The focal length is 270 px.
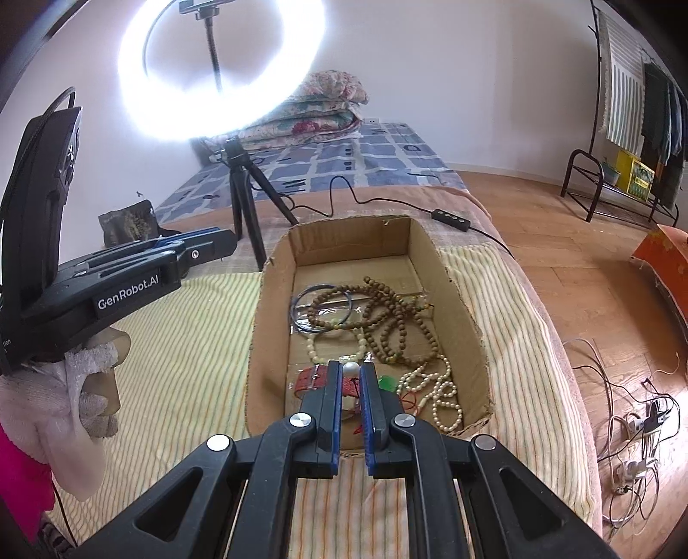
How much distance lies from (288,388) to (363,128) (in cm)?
132.7

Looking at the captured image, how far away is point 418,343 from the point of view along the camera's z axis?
255mm

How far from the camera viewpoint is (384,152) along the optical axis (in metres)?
0.807

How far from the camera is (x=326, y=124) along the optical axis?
0.917 meters

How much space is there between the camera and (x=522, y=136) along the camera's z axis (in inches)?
46.93

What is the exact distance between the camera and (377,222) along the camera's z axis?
0.322m

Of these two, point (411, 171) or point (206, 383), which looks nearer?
point (206, 383)

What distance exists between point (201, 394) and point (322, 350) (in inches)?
5.52

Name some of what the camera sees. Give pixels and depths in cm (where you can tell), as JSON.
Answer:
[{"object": "cream bracelet", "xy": [311, 348]}, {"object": "red strap", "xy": [308, 378], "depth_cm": 18.3}, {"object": "open cardboard box", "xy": [465, 327], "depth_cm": 20.4}, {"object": "brown bead necklace", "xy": [387, 318]}, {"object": "black tripod", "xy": [241, 193], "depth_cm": 32.6}, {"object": "blue bangle", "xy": [320, 309]}]

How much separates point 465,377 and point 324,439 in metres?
0.165

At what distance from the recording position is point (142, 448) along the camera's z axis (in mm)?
189

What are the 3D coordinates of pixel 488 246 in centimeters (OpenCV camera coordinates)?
(21.1, -7.8, 34.8)

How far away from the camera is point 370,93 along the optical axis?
3.807 feet

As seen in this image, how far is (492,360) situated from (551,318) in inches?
25.10

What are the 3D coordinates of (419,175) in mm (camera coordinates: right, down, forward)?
(191, -322, 616)

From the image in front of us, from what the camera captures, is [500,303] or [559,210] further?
[559,210]

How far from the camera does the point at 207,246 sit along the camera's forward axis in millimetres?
144
